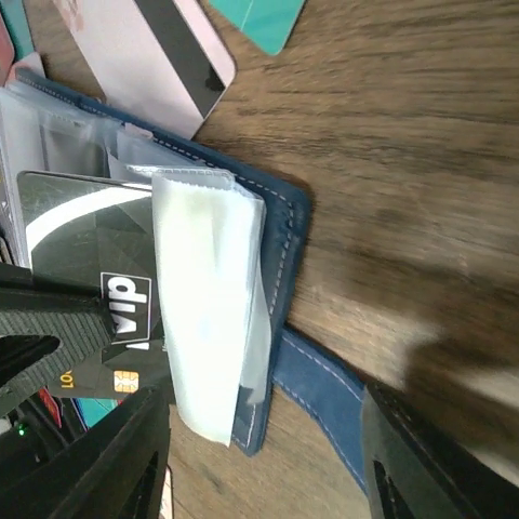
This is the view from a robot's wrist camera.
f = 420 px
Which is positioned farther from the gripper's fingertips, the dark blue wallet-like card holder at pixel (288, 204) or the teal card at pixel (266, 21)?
The teal card.
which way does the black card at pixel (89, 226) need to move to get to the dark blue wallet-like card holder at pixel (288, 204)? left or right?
Right.
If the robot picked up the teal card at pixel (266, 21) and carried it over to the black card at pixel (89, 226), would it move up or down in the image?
Down.
